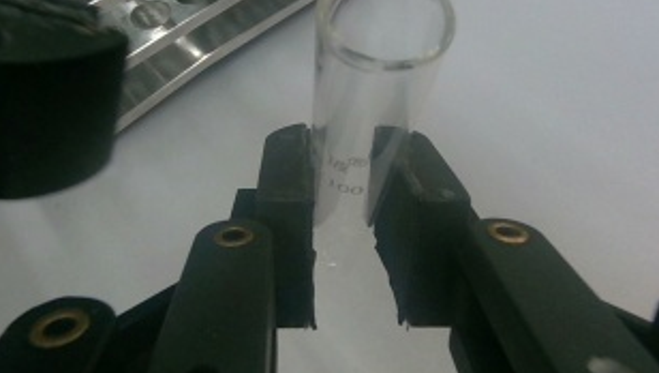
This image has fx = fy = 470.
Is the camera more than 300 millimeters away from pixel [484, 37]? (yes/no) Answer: No.
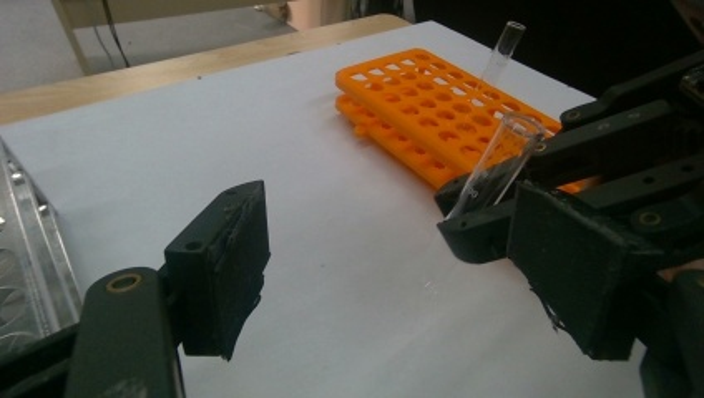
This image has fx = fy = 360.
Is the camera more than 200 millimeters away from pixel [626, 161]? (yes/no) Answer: No.
